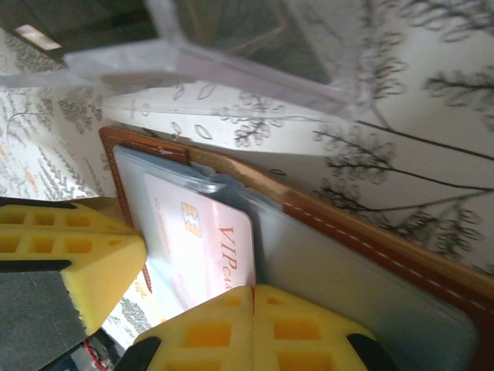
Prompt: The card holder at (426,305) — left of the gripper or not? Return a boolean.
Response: false

